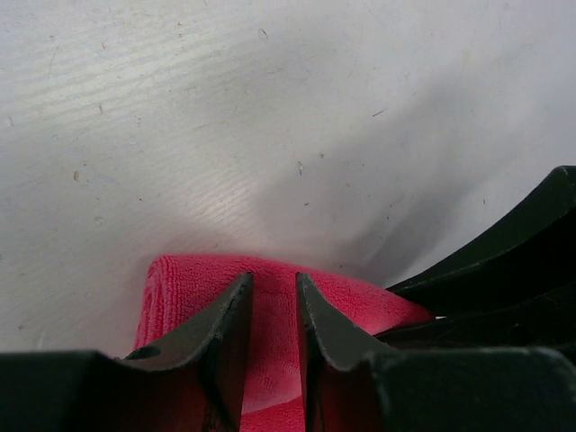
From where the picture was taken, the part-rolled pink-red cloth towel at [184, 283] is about 5.1 inches away.
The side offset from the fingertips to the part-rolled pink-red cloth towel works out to 1.3 inches left.
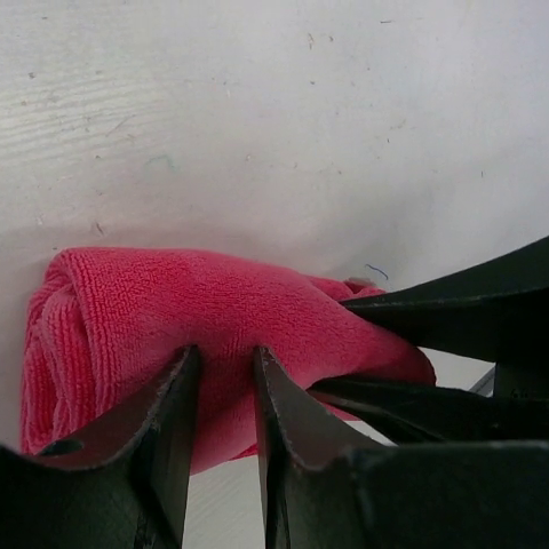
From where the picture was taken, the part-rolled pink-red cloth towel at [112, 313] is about 5.0 inches away.
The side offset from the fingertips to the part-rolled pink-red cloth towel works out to 1.2 inches left.
